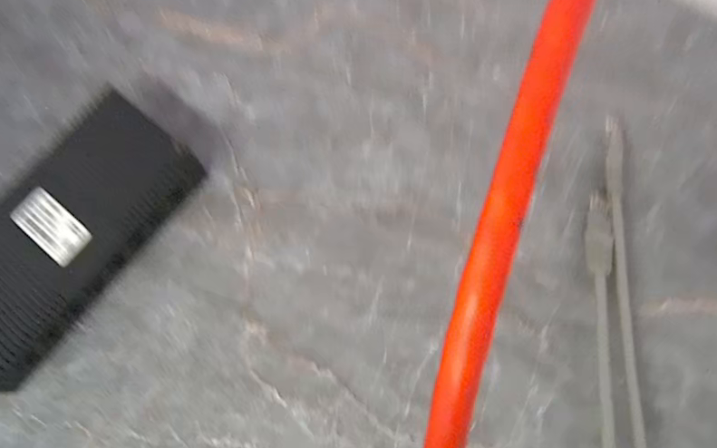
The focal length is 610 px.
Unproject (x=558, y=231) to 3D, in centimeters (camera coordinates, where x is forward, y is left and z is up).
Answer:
(33.0, -11.3, -0.3)

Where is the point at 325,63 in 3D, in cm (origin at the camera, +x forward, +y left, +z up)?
(37.4, 1.8, 9.3)

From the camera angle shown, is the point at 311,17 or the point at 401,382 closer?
the point at 401,382

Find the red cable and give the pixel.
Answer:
[515,174]

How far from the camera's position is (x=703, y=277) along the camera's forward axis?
315mm

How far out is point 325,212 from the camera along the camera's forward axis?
346mm

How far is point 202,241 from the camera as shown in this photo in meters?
0.347

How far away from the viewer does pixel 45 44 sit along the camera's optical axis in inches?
15.57

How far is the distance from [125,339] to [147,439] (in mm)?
49

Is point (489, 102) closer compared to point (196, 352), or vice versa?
point (196, 352)

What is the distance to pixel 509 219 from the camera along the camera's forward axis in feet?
0.285

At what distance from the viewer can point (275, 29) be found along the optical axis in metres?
0.385

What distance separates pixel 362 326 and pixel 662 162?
192mm

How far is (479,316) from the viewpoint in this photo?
86mm

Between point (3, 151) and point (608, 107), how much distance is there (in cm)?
35.5

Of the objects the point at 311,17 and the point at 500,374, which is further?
the point at 311,17

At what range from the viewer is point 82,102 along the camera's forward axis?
0.381 meters

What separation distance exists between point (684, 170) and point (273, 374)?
0.824 ft
